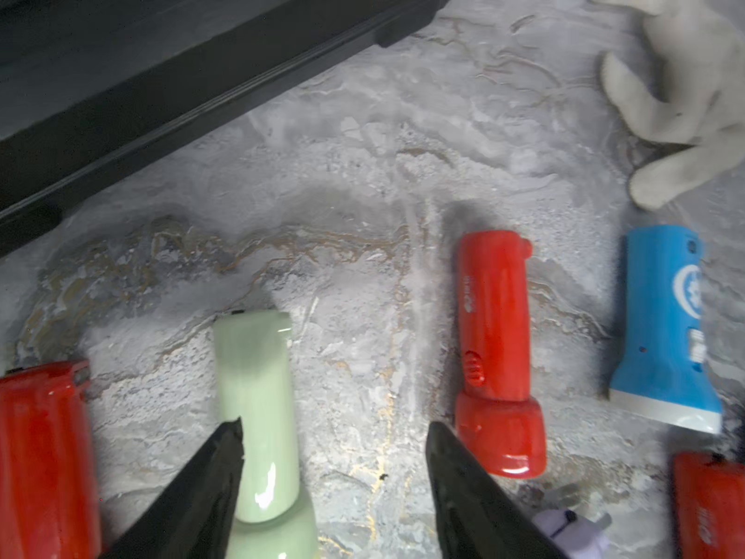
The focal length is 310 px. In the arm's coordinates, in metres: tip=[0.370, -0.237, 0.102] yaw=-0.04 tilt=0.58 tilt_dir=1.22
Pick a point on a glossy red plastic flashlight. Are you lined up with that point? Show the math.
Glossy red plastic flashlight: pixel (500, 427)
Where the gripper would land: (305, 369)
Gap right in the picture ≈ 0.098 m
Gap up in the picture ≈ -0.025 m
Picture right, in the arm's axes = (cos(yaw), sin(yaw)) = (cos(-0.04), sin(-0.04)) = (0.999, -0.040)
Picture up, in the arm's axes = (-sin(yaw), cos(yaw)) = (0.040, 0.999)
Move = gap right · picture right + gap up · picture up = 0.098 · (0.999, -0.040) + (-0.025) · (0.040, 0.999) = (0.097, -0.029) m
Target = tip + move = (0.370, -0.237) + (0.097, -0.029) = (0.467, -0.266) m
Distance to move = √(0.097² + (-0.029)²) = 0.101 m
Lined up (within 0.02 m)? 0.101 ≥ 0.02, so no
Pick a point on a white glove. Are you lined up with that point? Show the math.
White glove: pixel (702, 76)
Where the gripper would land: (305, 369)
Gap right in the picture ≈ 0.259 m
Gap up in the picture ≈ 0.172 m
Picture right, in the arm's axes = (cos(yaw), sin(yaw)) = (cos(-0.04), sin(-0.04)) = (0.999, -0.040)
Picture up, in the arm's axes = (-sin(yaw), cos(yaw)) = (0.040, 0.999)
Move = gap right · picture right + gap up · picture up = 0.259 · (0.999, -0.040) + 0.172 · (0.040, 0.999) = (0.266, 0.161) m
Target = tip + move = (0.370, -0.237) + (0.266, 0.161) = (0.636, -0.076) m
Distance to move = √(0.266² + 0.161²) = 0.311 m
Lined up (within 0.02 m)? 0.311 ≥ 0.02, so no
